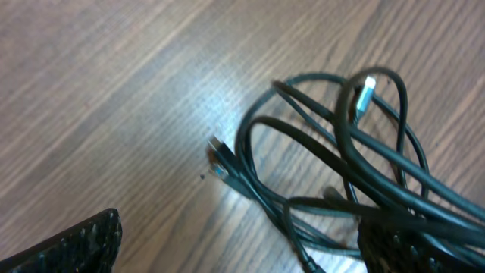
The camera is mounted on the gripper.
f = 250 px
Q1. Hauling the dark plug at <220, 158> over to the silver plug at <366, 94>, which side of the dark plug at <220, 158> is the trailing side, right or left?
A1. left

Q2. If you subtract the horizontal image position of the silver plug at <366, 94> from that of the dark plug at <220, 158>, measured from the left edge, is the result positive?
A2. no

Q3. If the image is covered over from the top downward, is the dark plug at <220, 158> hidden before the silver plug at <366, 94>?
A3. no

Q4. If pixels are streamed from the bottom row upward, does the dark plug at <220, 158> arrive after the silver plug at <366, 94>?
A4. no

